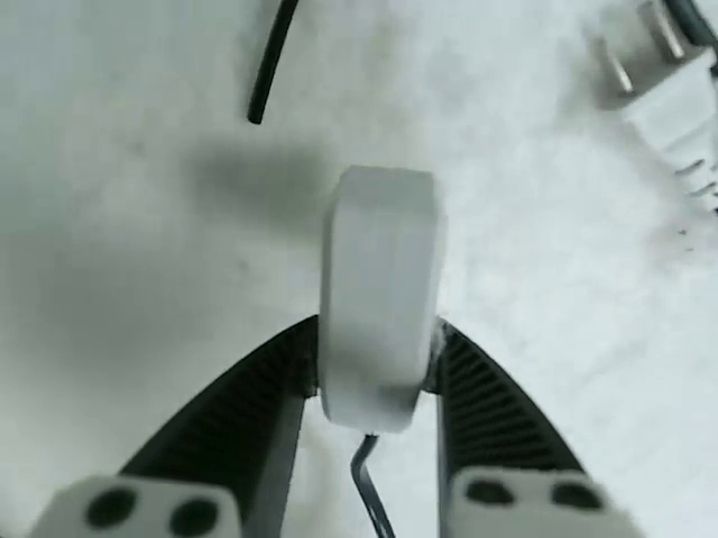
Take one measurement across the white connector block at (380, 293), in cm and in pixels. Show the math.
True size ~ 6.1 cm
Opposite edges: (376, 433), (385, 169)
Size in the image = sqrt((385 - 376)**2 + (433 - 169)**2) = 264 px
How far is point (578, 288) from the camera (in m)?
0.144
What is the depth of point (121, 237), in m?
0.141
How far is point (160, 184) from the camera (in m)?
0.135
